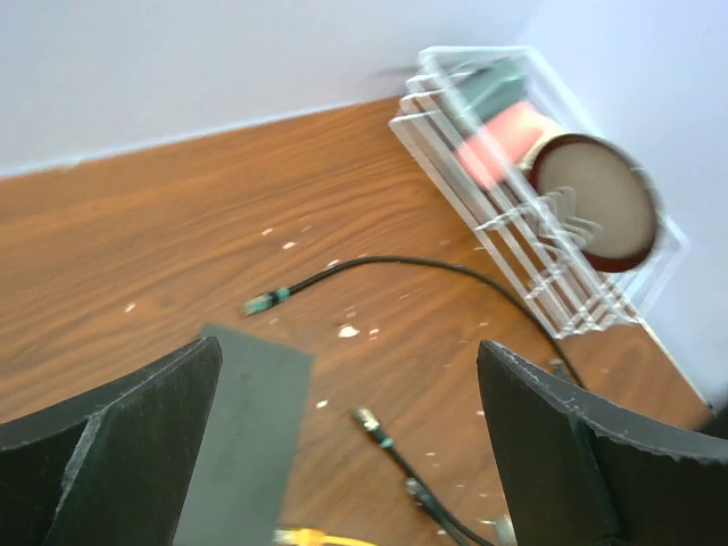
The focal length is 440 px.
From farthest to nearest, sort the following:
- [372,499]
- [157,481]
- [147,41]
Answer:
1. [372,499]
2. [147,41]
3. [157,481]

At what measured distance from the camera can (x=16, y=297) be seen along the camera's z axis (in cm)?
33.9

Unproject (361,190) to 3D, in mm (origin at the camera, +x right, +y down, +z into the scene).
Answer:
(-13, -106, 550)

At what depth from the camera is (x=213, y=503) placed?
315mm

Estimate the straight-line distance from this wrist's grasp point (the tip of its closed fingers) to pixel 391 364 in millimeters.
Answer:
320

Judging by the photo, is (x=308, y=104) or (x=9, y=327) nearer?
(x=9, y=327)

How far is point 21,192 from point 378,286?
0.340 m

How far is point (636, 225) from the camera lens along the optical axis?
1.772ft

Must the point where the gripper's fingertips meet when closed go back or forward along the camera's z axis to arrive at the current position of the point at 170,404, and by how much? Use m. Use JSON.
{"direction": "back", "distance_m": 0.038}

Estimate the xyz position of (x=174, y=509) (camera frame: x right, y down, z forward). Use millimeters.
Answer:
(-51, 60, 114)

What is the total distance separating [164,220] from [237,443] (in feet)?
0.721

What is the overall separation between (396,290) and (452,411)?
0.471 feet

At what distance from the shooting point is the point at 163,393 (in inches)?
4.20

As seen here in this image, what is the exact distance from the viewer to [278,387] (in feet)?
1.223

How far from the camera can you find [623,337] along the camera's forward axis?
0.658m

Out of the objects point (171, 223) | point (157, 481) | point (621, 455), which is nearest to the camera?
point (621, 455)

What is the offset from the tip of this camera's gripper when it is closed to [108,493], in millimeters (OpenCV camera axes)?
(-42, 17, -64)

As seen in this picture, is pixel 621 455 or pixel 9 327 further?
pixel 9 327

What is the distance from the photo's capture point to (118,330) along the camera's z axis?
1.184ft

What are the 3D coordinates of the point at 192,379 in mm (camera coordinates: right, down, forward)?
(-51, 29, 125)

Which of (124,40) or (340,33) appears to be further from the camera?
(340,33)

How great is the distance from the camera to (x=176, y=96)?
0.417m

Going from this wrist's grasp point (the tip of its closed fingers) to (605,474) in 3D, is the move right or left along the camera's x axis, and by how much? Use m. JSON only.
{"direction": "right", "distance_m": 0.045}

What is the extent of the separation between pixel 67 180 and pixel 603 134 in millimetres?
729

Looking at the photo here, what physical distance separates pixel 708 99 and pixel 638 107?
8.4 cm

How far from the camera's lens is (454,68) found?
0.625m

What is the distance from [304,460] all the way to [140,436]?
12.16 inches
